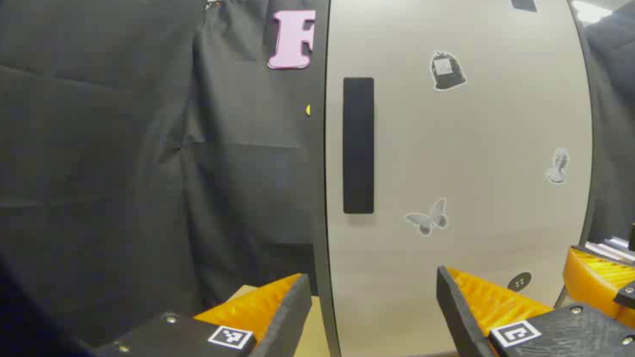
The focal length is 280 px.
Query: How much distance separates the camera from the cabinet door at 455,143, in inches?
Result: 10.5 inches
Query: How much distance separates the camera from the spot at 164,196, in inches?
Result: 33.9 inches
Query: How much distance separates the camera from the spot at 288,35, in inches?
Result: 38.6 inches
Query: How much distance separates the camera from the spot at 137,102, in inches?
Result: 29.4 inches
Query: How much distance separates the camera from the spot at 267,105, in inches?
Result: 37.9 inches
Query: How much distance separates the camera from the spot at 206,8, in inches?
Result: 38.1 inches
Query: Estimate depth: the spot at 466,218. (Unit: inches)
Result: 11.0 inches
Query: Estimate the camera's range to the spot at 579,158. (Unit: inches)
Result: 9.3 inches
